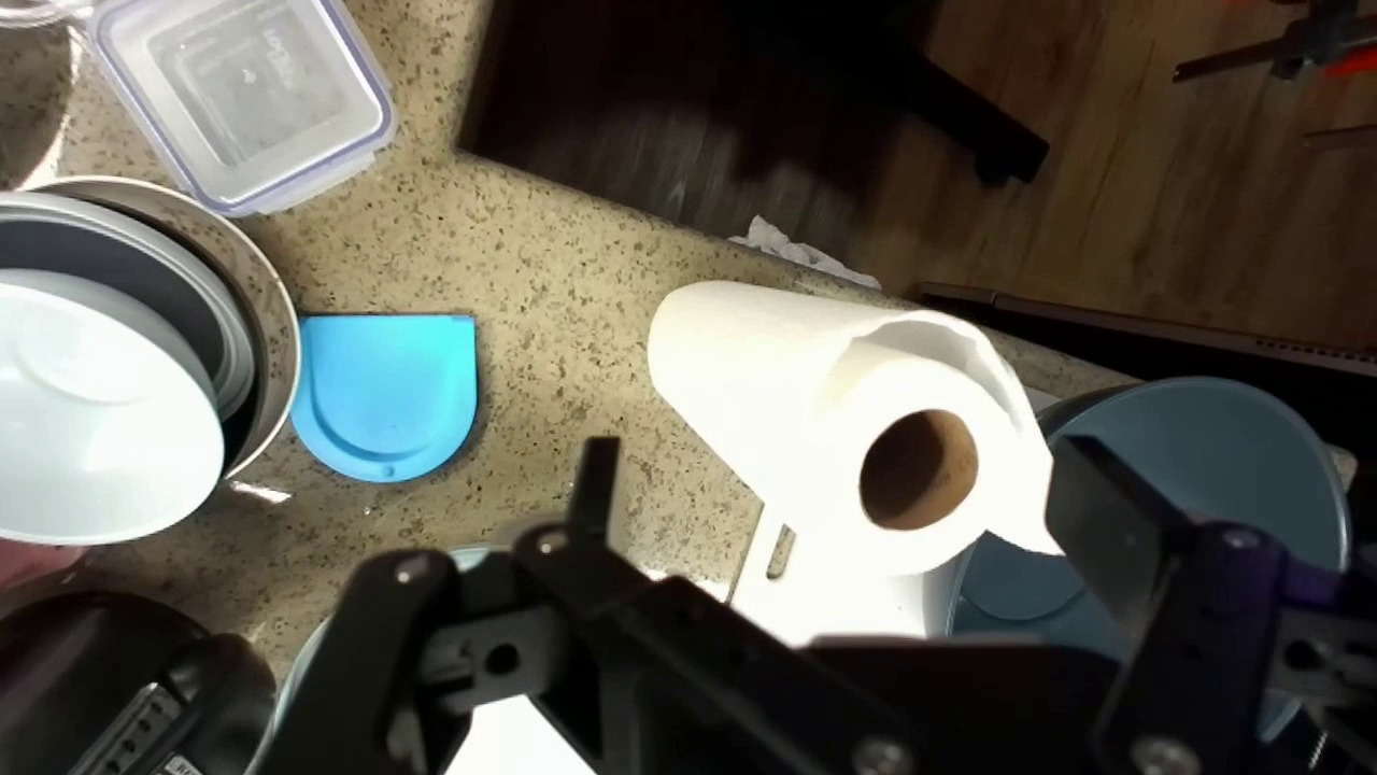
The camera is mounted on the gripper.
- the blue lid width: 10.4 centimetres
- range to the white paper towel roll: 31.8 centimetres
